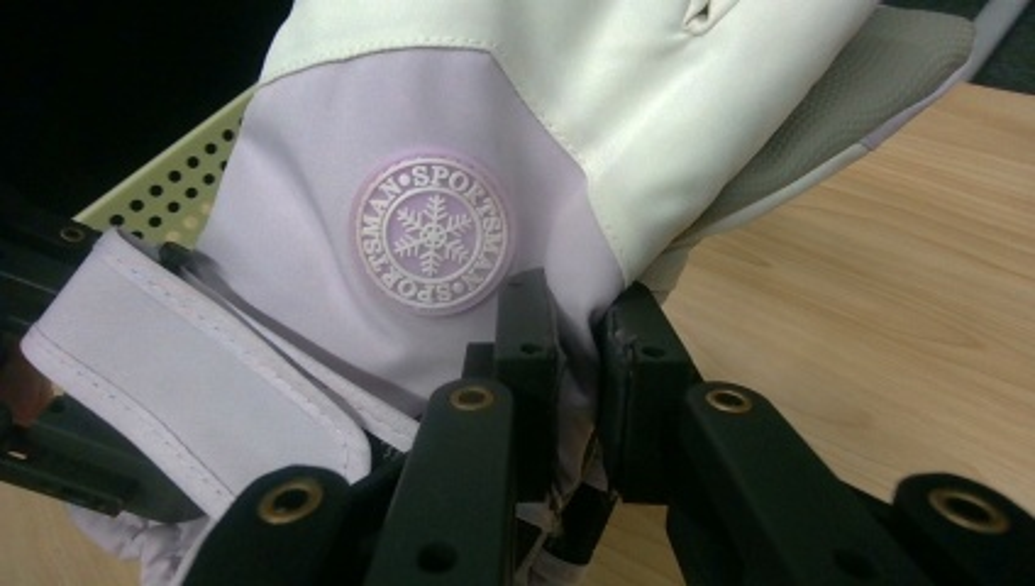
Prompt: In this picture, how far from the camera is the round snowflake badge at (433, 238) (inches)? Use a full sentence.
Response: In camera coordinates, the round snowflake badge at (433, 238) has a depth of 3.9 inches.

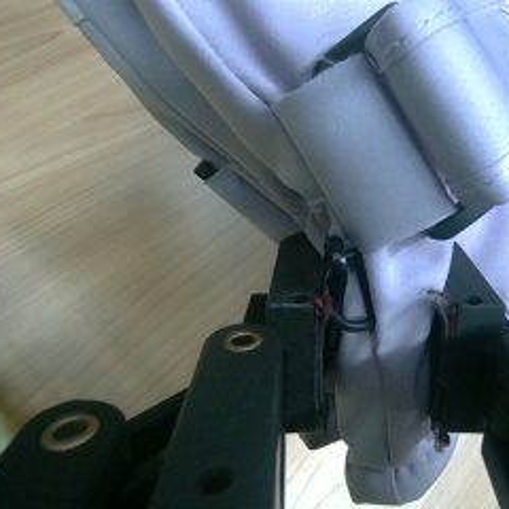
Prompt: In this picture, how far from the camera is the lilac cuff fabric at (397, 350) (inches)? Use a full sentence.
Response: In camera coordinates, the lilac cuff fabric at (397, 350) has a depth of 3.3 inches.

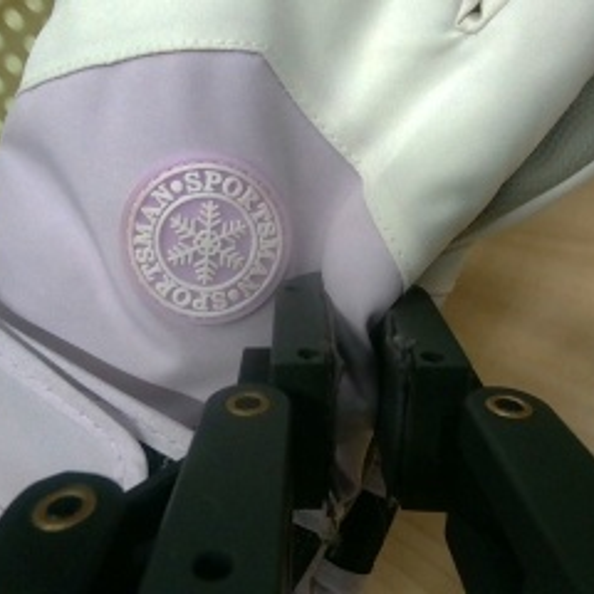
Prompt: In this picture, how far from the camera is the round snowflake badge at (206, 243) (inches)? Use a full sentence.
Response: In camera coordinates, the round snowflake badge at (206, 243) has a depth of 3.8 inches.

